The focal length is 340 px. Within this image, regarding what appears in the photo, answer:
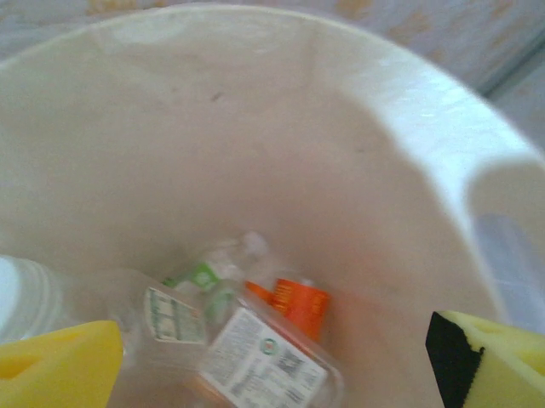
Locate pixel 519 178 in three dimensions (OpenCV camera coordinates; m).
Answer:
(0.105, -0.011, 0.139)

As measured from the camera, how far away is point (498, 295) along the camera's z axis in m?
0.160

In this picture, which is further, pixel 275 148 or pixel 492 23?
pixel 492 23

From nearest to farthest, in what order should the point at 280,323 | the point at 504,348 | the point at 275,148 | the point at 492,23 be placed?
the point at 504,348 < the point at 275,148 < the point at 280,323 < the point at 492,23

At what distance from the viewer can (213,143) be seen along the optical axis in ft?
0.692

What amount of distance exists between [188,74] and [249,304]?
0.641 feet

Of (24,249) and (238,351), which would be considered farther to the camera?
(238,351)

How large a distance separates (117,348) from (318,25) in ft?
0.468

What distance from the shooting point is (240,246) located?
367 mm

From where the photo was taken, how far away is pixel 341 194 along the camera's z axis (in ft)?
0.770

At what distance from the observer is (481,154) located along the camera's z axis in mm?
147

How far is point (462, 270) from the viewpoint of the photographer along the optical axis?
178mm

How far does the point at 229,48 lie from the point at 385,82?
0.239 feet

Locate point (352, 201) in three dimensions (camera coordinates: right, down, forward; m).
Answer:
(0.059, -0.003, 0.232)

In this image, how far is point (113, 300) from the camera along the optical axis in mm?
189

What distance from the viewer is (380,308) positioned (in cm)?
25.7

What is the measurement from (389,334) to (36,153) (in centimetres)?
24.7
